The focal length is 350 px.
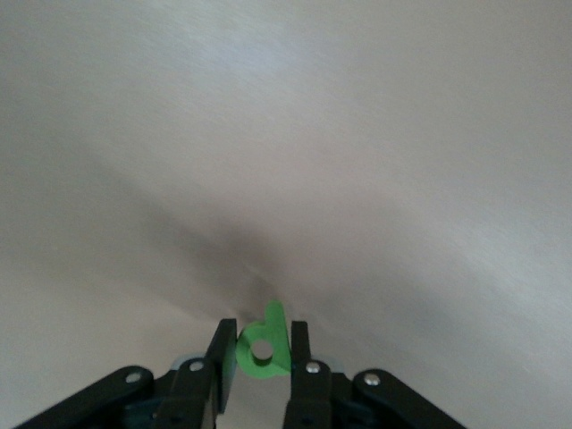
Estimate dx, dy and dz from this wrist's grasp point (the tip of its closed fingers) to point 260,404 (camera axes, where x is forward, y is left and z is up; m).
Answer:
(0.027, 0.005, -0.045)

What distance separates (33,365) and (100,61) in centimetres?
16.7

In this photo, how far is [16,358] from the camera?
0.19m

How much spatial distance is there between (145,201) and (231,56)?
0.08 metres

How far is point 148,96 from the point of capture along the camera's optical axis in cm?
16.5

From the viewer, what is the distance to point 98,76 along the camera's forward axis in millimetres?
164

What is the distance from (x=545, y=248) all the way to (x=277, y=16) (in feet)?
0.57

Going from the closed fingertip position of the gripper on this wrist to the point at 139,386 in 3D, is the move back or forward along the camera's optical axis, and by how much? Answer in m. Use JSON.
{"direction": "back", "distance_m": 0.058}

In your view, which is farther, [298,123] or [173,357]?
[173,357]

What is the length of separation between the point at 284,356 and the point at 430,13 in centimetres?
16.6

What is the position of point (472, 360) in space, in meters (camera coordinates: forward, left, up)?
(0.184, -0.099, -0.078)

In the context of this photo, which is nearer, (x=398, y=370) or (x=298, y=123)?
(x=298, y=123)

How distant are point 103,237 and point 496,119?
0.666 ft

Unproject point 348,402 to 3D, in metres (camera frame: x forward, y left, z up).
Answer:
(0.107, -0.019, -0.058)

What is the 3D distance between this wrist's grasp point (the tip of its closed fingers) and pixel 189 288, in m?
0.05

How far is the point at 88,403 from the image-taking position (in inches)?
3.88

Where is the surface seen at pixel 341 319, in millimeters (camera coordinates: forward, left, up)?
(181, -28, -54)

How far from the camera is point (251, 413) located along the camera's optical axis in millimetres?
192

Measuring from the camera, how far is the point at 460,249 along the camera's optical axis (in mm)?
174

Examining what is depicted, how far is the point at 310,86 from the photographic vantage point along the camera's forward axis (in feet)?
0.53

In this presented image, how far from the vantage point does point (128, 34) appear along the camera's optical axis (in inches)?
6.31

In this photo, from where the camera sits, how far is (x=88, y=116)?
0.17m

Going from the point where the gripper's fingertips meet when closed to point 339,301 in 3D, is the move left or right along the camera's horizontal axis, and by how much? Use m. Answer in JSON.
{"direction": "right", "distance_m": 0.037}

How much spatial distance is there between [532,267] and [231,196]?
15.7cm
